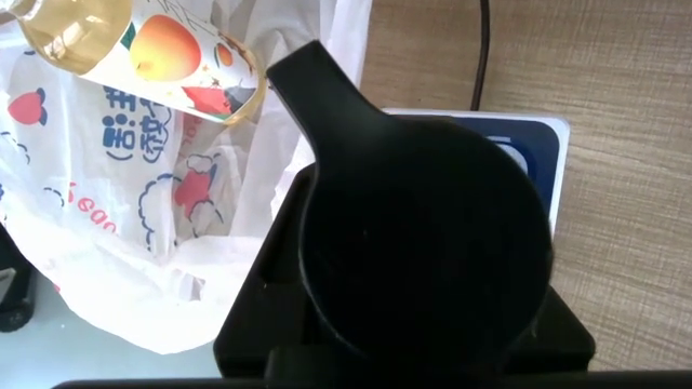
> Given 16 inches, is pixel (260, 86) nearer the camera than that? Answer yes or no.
Yes.
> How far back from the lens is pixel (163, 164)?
12.3 inches.
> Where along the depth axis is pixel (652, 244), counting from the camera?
7.1 inches.
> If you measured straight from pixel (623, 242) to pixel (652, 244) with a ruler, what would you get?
0.5 inches.
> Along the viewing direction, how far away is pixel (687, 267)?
6.9 inches.
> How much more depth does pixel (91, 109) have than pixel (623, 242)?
4.3 inches.
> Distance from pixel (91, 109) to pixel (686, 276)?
16.4 inches.
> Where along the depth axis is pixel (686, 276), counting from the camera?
6.9 inches.
